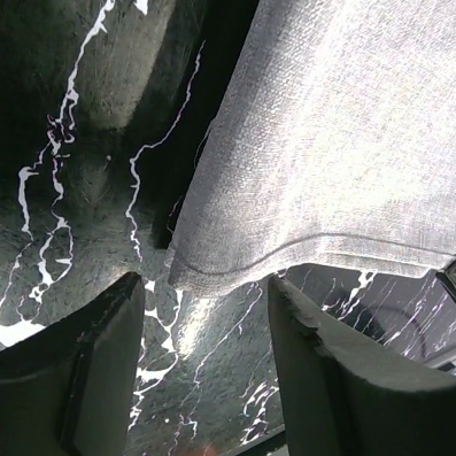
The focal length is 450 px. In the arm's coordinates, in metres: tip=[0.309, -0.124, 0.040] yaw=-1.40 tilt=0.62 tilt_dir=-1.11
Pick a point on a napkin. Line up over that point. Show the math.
Napkin: at (375, 118)
Spot straight below the gripper: (181, 253)
Offset right in the picture ≈ 0.103 m
Offset up in the picture ≈ 0.022 m
Picture right, in the arm's axes = (cos(yaw), sin(yaw)) = (cos(-1.40), sin(-1.40)) = (0.170, -0.985)
Picture up, in the arm's axes = (-sin(yaw), cos(yaw)) = (0.985, 0.170)
Move = offset right · picture right + offset up · picture up = 0.103 · (0.170, -0.985) + 0.022 · (0.985, 0.170) = (0.039, -0.098) m
Goal = tip + move = (0.309, -0.124) + (0.039, -0.098) = (0.348, -0.222) m
Distance to move = √(0.039² + (-0.098)²) = 0.105 m
Lined up already (within 0.02 m)? 0.105 ≥ 0.02, so no
